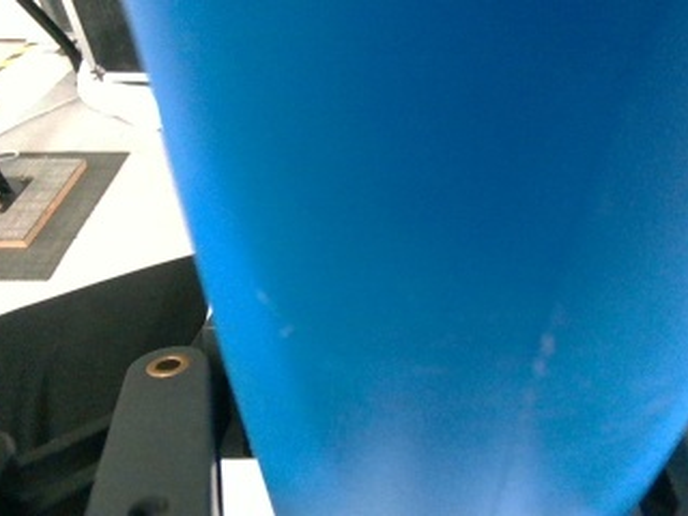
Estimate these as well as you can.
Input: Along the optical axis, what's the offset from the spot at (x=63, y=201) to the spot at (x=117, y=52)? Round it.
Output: Around 0.3 meters deeper.
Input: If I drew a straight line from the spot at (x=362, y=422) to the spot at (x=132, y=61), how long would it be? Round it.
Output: Looks like 2.0 meters.
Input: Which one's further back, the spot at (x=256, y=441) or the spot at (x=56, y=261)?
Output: The spot at (x=56, y=261), it's more distant.
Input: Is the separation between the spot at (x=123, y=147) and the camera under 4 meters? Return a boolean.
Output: True
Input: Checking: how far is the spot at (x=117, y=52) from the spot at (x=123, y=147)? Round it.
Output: Looks like 0.4 meters.
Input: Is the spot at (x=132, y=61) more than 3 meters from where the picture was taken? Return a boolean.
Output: False
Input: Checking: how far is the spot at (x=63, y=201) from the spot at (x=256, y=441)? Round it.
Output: ~1.6 meters
